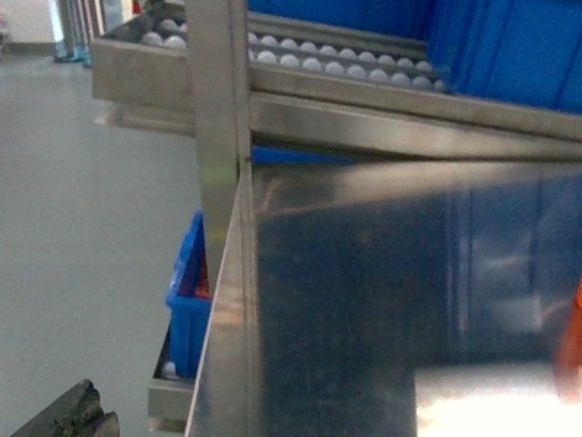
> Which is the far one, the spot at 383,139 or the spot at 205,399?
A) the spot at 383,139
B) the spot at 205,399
A) the spot at 383,139
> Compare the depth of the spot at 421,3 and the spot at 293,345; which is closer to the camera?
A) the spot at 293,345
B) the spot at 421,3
A) the spot at 293,345
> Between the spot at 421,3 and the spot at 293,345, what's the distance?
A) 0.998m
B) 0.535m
A) 0.998m
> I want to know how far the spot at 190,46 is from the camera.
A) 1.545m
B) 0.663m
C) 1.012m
B) 0.663m
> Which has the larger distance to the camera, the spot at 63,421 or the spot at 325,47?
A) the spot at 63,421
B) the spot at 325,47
B) the spot at 325,47
